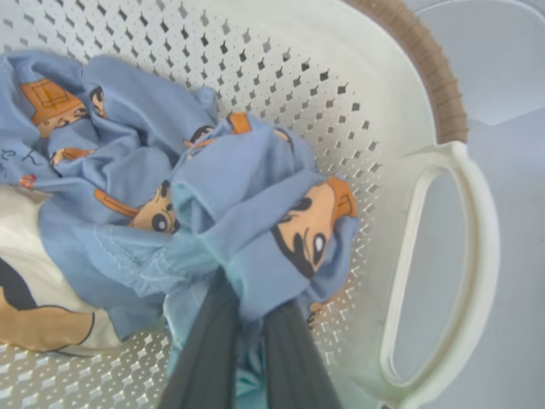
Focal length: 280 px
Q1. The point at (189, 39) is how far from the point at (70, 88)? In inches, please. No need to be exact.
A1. 3 inches

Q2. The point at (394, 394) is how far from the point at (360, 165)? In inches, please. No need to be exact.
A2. 4 inches

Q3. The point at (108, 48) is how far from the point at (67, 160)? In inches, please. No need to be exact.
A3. 3 inches

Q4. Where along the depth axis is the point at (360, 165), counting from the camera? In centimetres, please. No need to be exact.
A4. 16 centimetres

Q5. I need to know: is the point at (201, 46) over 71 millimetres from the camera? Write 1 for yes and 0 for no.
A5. 1

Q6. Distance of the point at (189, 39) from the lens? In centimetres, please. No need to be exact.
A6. 16 centimetres

